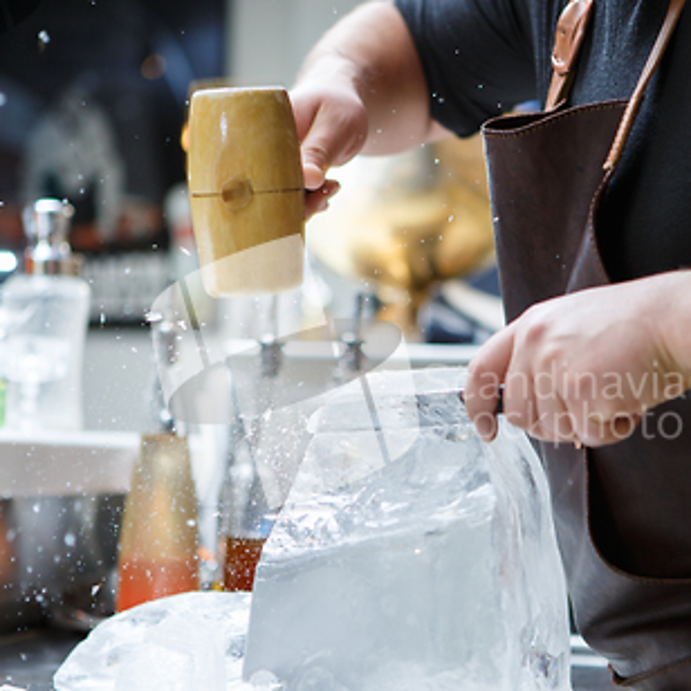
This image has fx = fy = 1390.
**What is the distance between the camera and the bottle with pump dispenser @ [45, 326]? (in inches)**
58.9 inches

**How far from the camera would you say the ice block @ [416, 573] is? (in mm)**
842 millimetres

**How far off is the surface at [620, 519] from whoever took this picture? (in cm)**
86.2 centimetres

